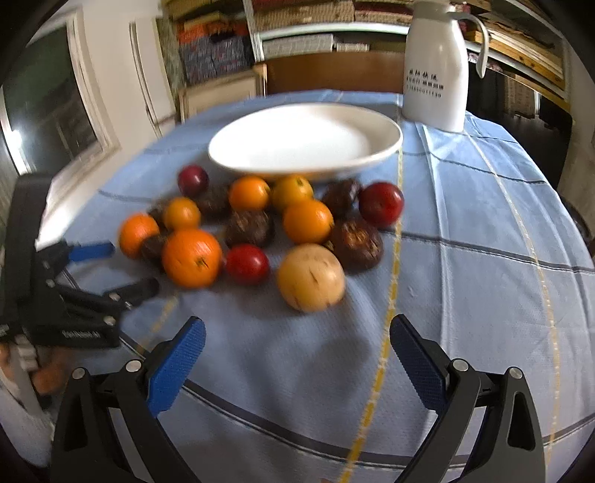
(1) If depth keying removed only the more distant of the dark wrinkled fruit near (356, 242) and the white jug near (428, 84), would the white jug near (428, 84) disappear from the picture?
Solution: yes
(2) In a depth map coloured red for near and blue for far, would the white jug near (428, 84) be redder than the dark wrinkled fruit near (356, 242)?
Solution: no
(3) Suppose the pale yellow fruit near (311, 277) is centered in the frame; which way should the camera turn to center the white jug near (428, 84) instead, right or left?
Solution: right
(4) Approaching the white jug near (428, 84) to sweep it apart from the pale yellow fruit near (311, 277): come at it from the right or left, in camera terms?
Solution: left
